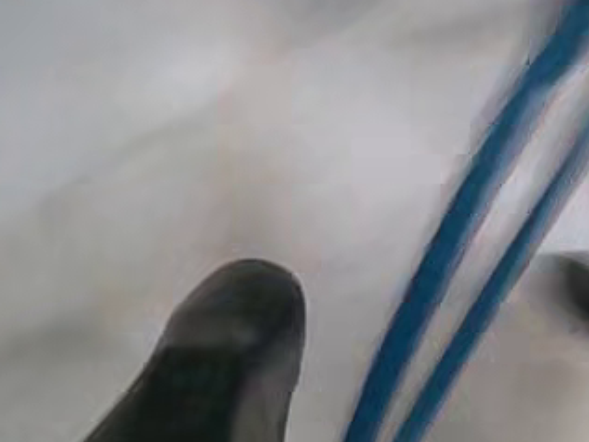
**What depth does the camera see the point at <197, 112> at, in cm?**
88.2 centimetres or so.

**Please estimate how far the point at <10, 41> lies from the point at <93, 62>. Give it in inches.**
4.0 inches or so.

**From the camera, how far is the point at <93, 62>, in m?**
Around 0.914 metres.

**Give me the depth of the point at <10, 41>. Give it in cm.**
93.4 centimetres, roughly.

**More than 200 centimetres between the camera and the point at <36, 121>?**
Nope

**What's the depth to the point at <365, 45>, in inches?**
Its depth is about 34.7 inches.

